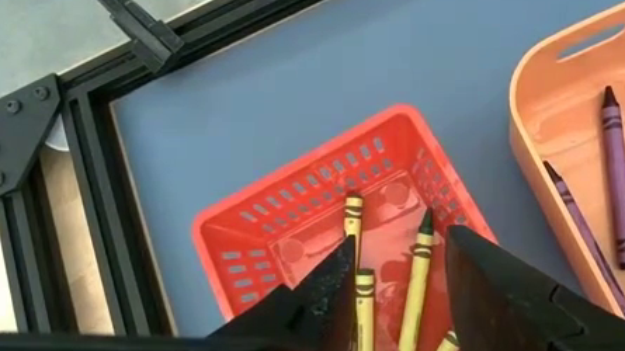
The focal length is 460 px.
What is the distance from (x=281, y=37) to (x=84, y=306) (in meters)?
0.198

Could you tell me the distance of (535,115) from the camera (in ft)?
0.752

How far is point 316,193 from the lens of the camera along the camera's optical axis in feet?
0.753

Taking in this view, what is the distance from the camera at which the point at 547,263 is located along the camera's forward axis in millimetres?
222

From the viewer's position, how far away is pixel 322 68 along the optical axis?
27.1 cm

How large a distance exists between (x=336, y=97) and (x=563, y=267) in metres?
0.152

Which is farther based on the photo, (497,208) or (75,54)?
(75,54)

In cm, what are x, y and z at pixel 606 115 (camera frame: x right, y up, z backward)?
(14.8, 3.0, -21.7)

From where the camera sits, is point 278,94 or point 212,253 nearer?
point 212,253

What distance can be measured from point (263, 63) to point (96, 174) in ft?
0.388

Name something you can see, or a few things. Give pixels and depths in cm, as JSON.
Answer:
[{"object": "red basket", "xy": [263, 229], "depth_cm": 23.9}]

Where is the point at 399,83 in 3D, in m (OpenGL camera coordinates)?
(0.050, 0.053, -0.259)

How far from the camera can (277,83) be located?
10.89 inches

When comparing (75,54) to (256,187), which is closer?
(256,187)

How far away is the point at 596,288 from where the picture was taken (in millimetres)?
170

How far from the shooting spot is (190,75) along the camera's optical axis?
0.292 metres

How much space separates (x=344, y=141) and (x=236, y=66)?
11.7 cm

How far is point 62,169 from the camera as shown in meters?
0.295
